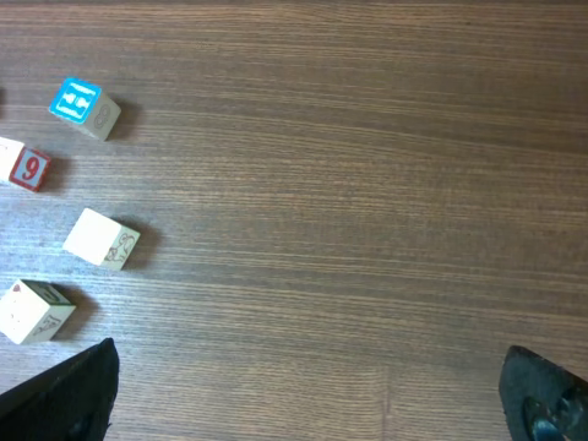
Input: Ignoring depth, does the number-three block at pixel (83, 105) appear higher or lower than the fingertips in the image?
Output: higher
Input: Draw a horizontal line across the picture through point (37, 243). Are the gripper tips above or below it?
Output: below
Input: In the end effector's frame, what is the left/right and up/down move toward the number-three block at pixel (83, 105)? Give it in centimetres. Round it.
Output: 16 centimetres to the left and 3 centimetres up
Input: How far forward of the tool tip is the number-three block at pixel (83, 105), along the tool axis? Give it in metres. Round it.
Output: 0.22 metres
